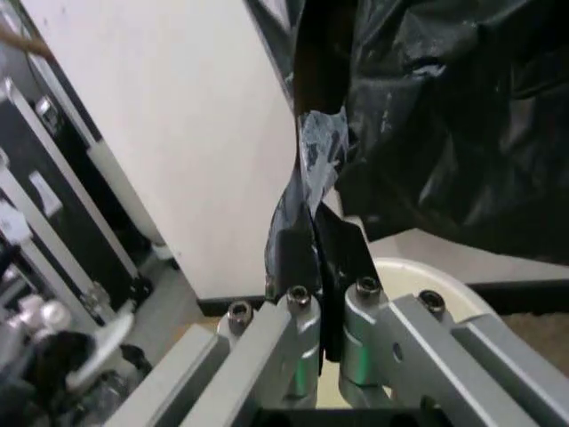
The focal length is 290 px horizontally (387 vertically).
Q: is the camera less than 30 cm away from the point at (158, 41)
Yes or no?
A: no
Q: is the camera less than 60 cm away from the point at (84, 135)
Yes or no?
A: no
Q: is the camera less than 70 cm away from the point at (129, 275)
Yes or no?
A: no
Q: is the camera less than 50 cm away from the point at (40, 205)
Yes or no?
A: no
Q: is the camera less than 200 cm away from the point at (98, 163)
Yes or no?
A: yes
